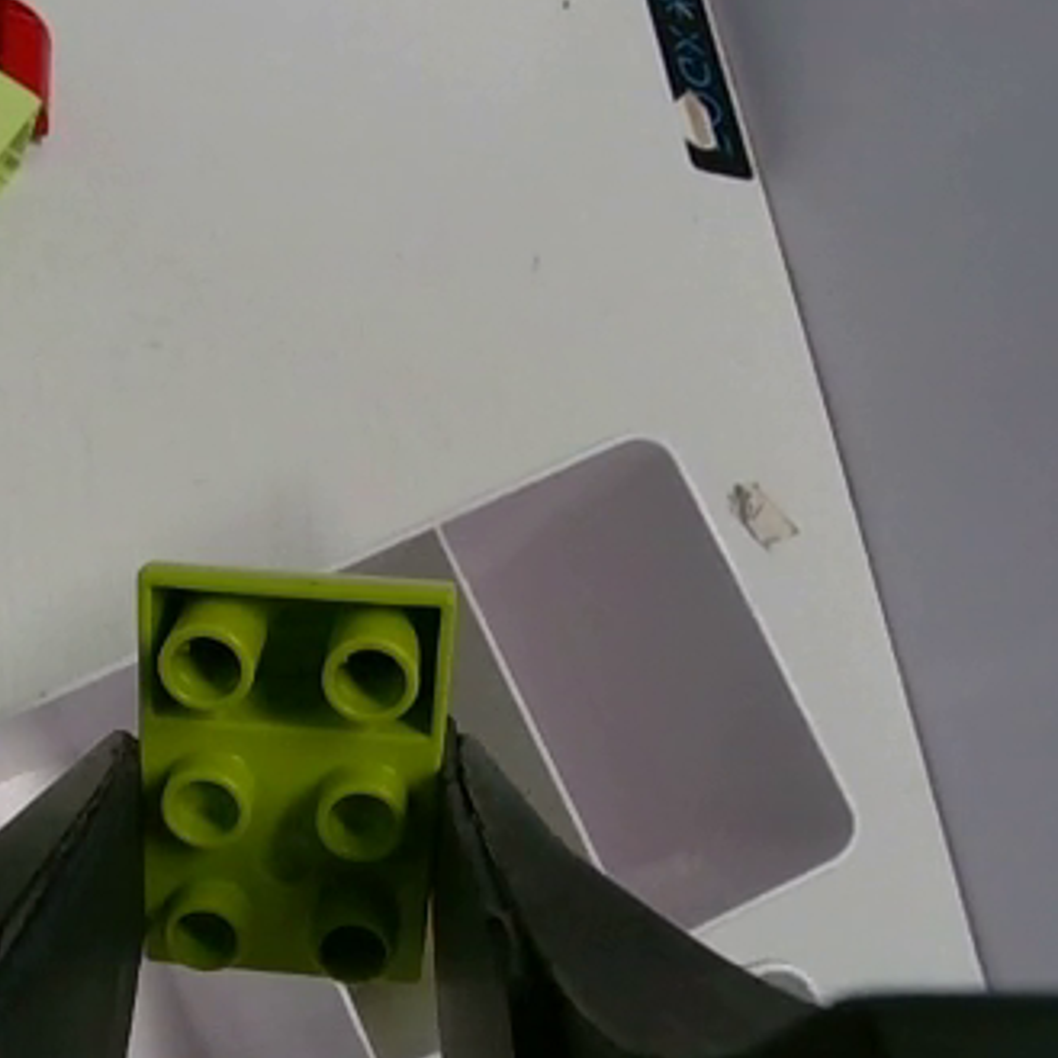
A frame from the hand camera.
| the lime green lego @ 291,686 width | 3cm |
